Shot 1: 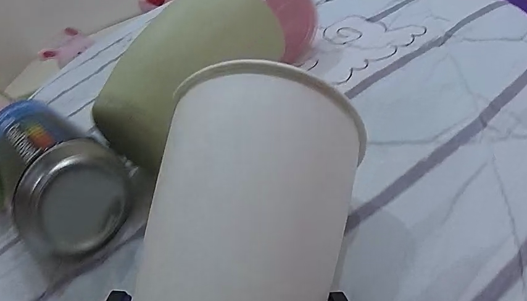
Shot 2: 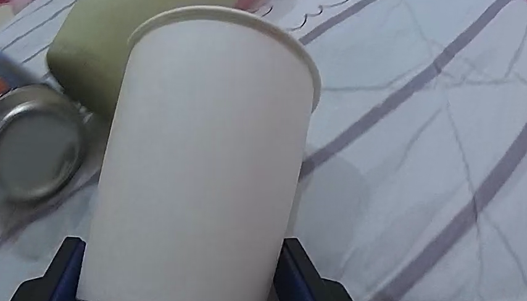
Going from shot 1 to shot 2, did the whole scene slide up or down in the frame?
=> Up.
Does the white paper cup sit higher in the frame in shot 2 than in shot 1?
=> Yes.
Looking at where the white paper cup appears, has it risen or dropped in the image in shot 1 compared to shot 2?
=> Dropped.
